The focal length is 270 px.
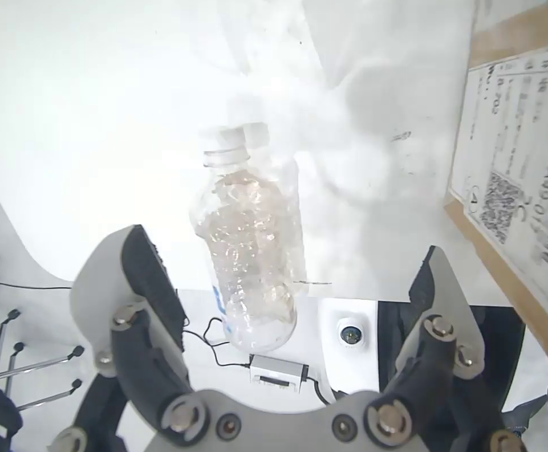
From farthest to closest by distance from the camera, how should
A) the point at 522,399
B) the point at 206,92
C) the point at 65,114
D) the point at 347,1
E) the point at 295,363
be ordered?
1. the point at 295,363
2. the point at 522,399
3. the point at 65,114
4. the point at 206,92
5. the point at 347,1

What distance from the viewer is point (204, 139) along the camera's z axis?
0.22 meters

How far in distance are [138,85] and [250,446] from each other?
24.6 cm

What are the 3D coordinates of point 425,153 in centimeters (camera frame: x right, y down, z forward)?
(10.6, -5.1, 18.4)

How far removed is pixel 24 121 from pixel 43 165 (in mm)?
43

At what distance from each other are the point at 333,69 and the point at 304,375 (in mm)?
1276

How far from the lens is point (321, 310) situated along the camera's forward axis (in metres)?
0.64

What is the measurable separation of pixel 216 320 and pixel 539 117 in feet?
4.11

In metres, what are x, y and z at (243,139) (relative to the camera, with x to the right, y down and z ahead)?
(-0.024, -0.067, 0.215)

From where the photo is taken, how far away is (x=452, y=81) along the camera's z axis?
16.2 cm

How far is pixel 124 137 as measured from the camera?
240 millimetres

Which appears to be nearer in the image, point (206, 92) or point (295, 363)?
point (206, 92)

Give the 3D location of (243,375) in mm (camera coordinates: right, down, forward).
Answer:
(-152, 731, 1307)

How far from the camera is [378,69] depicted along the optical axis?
0.17 metres

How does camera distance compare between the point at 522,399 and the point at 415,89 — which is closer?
the point at 415,89

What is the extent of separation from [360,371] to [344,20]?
726mm

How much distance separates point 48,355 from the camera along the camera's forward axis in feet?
5.49

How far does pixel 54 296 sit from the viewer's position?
1405mm

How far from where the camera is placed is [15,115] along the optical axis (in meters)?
0.26

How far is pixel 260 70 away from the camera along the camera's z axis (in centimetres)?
19.0

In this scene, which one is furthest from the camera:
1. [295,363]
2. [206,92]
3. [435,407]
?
[295,363]

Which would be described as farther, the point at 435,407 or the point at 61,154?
the point at 61,154

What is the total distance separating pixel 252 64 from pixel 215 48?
0.03m
